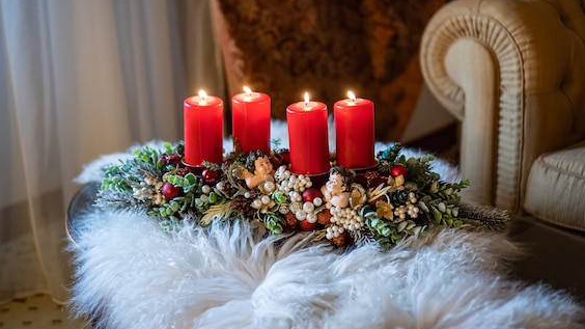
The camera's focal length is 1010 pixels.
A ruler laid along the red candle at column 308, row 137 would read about 0.10 metres.
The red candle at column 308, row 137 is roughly 0.05 metres across.
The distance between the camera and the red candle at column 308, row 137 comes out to 1.31 metres.
